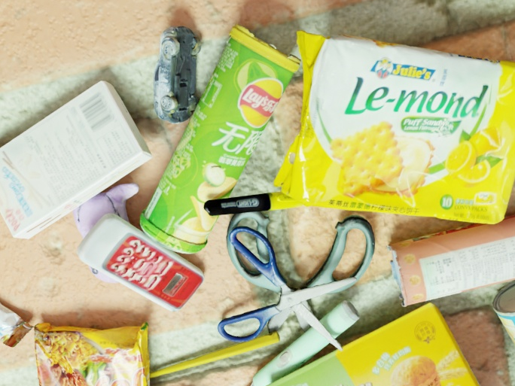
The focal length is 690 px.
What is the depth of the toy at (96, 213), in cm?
70.7
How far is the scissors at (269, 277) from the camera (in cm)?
73.9
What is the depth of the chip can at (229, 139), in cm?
66.9
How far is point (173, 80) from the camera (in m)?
0.644
